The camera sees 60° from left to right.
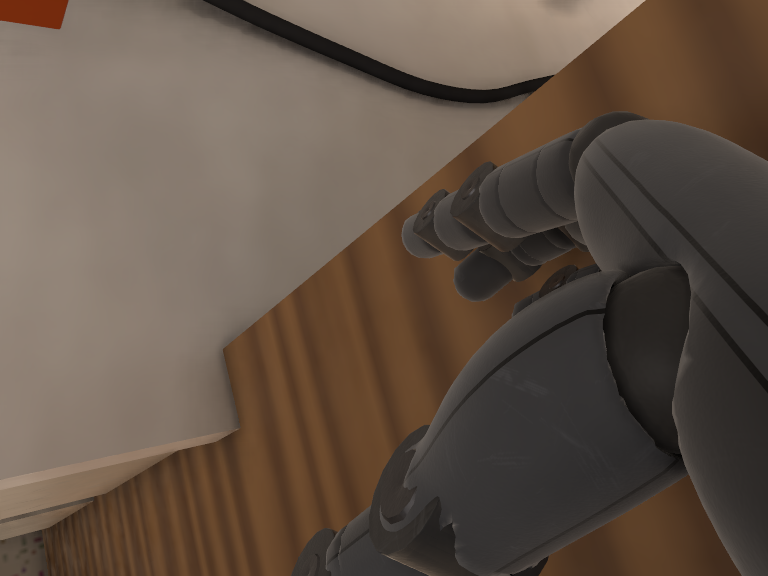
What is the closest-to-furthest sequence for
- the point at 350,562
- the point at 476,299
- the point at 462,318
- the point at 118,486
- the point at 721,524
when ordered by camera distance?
the point at 721,524, the point at 350,562, the point at 476,299, the point at 462,318, the point at 118,486

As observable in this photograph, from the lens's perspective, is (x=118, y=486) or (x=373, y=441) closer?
(x=373, y=441)

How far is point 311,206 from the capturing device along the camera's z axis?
600mm

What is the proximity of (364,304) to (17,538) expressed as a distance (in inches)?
41.50

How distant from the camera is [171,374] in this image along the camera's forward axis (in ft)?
1.546

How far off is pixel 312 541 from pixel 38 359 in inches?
14.03

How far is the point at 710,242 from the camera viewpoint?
8.2 centimetres

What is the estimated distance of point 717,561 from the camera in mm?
213

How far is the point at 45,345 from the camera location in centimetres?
43.2

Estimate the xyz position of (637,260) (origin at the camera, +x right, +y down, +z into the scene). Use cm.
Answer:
(3.6, -0.4, 9.4)

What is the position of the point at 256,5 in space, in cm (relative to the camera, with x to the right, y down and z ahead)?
(-12.5, -27.7, 65.7)

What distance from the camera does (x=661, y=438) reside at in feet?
0.273

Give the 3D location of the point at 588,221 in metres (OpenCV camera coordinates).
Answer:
(0.034, -0.011, 0.112)

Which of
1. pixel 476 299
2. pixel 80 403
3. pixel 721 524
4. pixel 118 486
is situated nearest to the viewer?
pixel 721 524

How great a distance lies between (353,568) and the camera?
0.118 m

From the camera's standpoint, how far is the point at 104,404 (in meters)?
0.439

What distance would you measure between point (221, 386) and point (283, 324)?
97 millimetres

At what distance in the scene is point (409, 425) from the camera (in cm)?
33.1

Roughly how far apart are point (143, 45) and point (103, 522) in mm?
559

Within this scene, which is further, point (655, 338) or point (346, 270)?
point (346, 270)

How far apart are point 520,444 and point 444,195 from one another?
11.4cm

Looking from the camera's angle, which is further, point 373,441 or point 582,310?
point 373,441

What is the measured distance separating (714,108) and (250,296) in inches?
15.38
